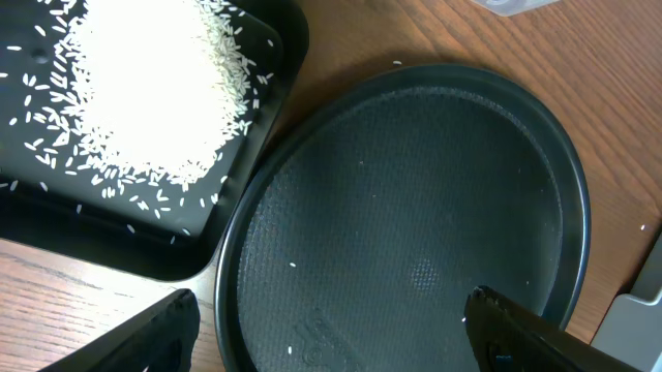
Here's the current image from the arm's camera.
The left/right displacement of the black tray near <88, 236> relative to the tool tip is 6.1 inches to the left.
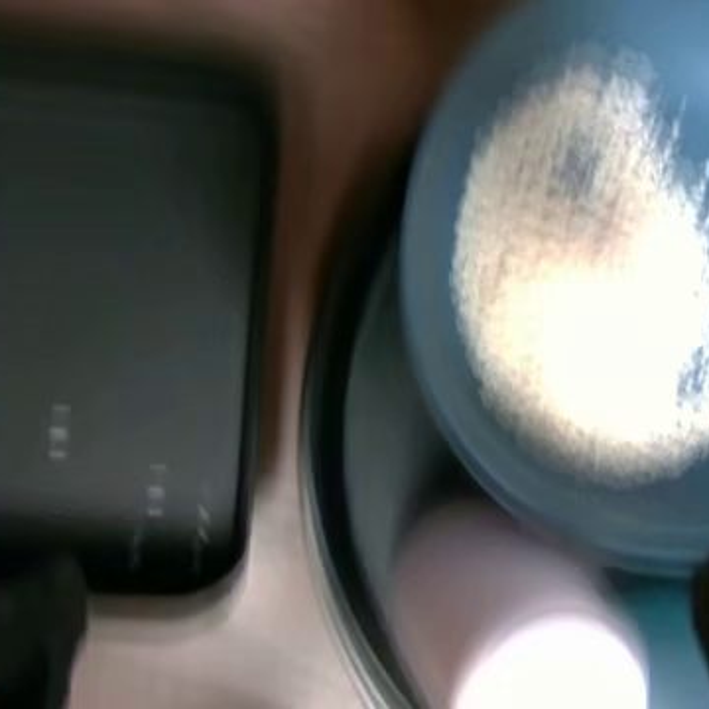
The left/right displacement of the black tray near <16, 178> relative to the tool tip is 5.3 inches to the left.
